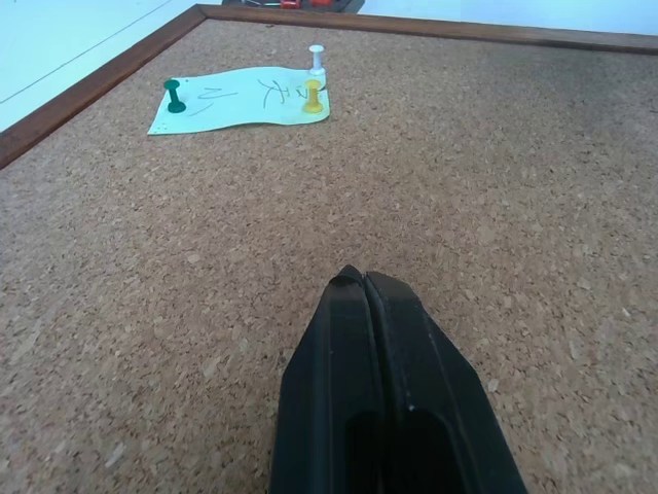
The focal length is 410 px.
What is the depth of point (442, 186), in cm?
13.7
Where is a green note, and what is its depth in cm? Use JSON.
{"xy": [257, 95], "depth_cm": 18.1}
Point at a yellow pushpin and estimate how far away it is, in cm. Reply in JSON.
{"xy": [312, 107], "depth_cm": 17.3}
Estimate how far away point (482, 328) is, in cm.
10.2
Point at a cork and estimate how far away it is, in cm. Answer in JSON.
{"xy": [480, 174], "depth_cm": 14.1}
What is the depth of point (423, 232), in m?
0.12
